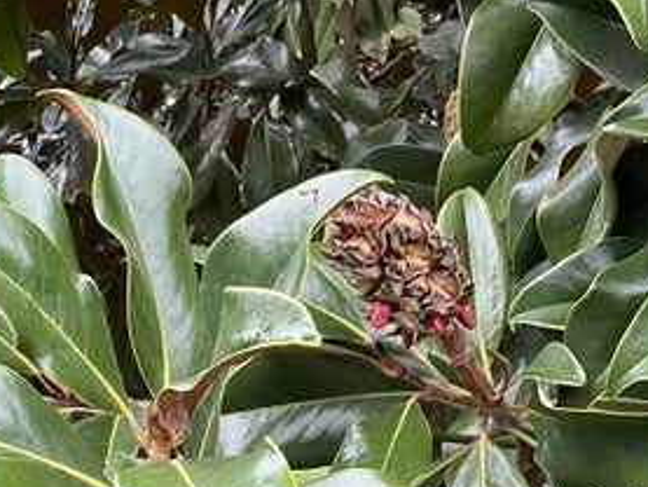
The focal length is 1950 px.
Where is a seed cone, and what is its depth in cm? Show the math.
Position in the image: (398, 261)
Edges: (340, 204), (469, 326)
Span in the image = sqrt((469 - 340)^2 + (326 - 204)^2) = 178 px
Actual span ≈ 8.2 cm
Depth = focal length * actual span / span in the image = 1950 * 8.2 / 178 = 89.8 cm
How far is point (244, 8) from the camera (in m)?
1.724
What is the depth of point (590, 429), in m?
0.920
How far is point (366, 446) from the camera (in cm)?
97.3
